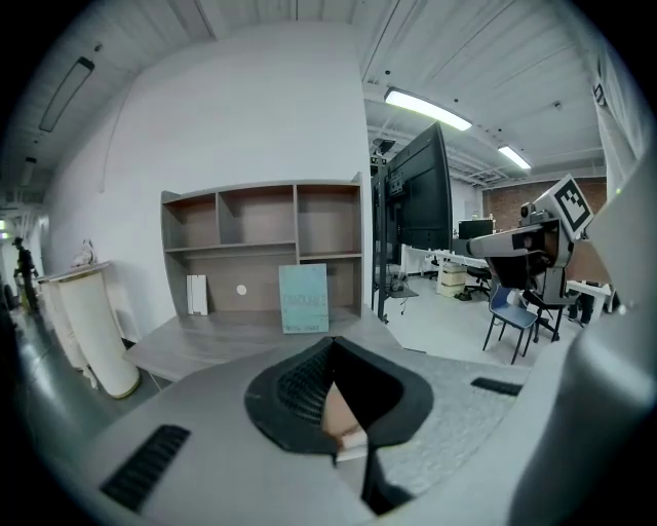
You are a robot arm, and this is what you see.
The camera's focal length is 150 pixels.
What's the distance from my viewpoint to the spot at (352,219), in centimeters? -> 71 cm
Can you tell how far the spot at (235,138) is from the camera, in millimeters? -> 574 mm
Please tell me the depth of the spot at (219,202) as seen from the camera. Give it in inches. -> 20 in
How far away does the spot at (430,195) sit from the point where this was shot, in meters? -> 0.75 m
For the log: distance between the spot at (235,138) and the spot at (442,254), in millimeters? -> 3113 mm
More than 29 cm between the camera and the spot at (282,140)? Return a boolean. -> true
